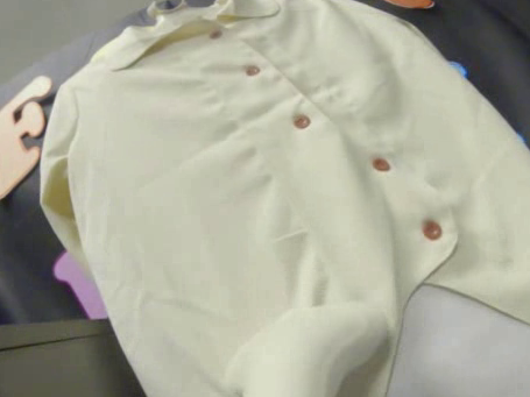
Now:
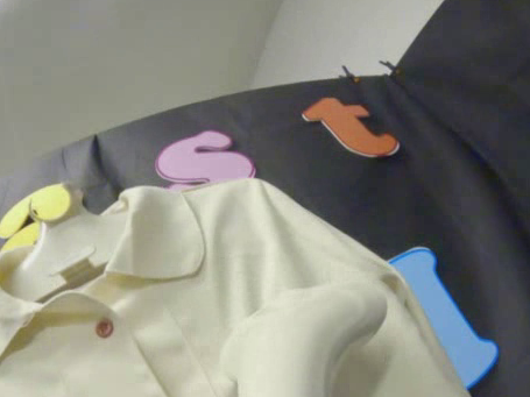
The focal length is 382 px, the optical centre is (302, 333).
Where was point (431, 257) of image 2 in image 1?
[463, 75]
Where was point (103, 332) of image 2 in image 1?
[211, 45]
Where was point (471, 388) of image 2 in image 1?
hidden
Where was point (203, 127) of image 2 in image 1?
out of view
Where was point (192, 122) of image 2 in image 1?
out of view
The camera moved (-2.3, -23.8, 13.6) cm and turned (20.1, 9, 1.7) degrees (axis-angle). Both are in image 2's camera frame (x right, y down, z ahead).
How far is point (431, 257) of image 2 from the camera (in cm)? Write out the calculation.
Same point in image 1: (463, 75)
Lens distortion: too large to triangulate
Depth ~ 69.4 cm
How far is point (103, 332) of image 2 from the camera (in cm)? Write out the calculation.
Same point in image 1: (211, 45)
Lens distortion: too large to triangulate
Depth ~ 24.1 cm
